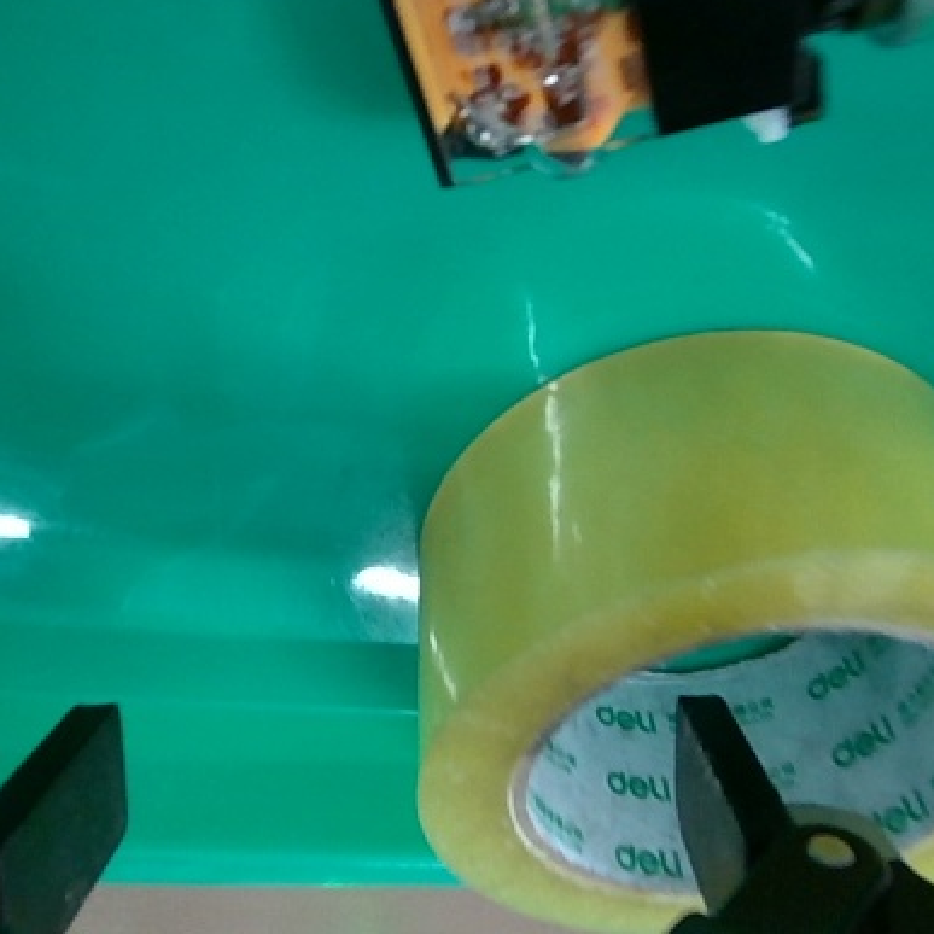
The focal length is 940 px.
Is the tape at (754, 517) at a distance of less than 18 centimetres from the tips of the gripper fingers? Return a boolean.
true
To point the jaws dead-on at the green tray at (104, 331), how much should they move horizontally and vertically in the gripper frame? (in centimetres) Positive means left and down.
[4.6, -6.9]
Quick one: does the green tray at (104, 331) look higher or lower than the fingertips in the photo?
higher
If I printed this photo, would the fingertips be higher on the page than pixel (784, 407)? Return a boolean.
false
